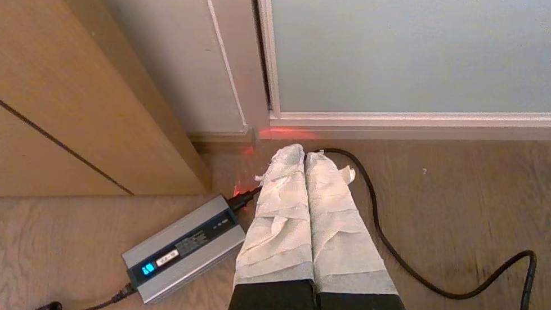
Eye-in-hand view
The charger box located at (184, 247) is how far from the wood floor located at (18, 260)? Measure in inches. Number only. 14.5
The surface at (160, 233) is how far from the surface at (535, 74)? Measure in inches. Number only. 27.3
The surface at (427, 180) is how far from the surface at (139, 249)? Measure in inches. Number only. 22.7
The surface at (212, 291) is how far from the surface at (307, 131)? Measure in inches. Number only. 14.5
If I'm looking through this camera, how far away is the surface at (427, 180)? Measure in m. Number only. 0.748
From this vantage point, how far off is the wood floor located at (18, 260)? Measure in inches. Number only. 28.5
